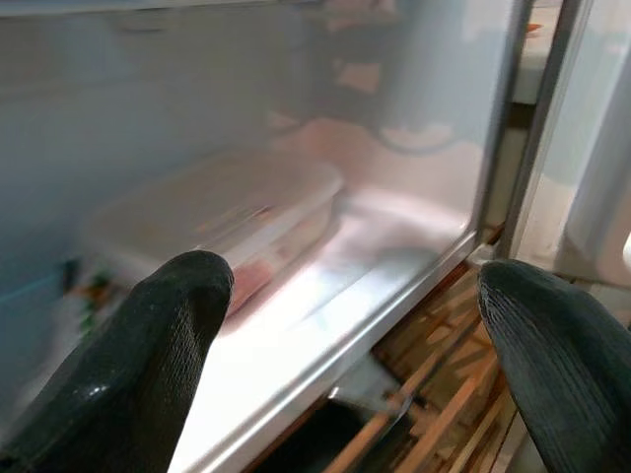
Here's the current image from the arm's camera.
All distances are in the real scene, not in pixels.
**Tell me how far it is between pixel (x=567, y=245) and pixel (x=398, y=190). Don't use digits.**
sixteen centimetres

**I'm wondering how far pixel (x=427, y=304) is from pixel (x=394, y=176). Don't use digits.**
thirteen centimetres

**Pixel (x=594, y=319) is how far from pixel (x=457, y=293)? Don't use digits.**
thirty-one centimetres

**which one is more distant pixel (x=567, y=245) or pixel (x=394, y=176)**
pixel (x=394, y=176)

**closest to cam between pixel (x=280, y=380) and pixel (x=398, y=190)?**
pixel (x=280, y=380)

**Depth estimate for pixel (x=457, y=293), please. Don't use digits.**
thirty-seven centimetres

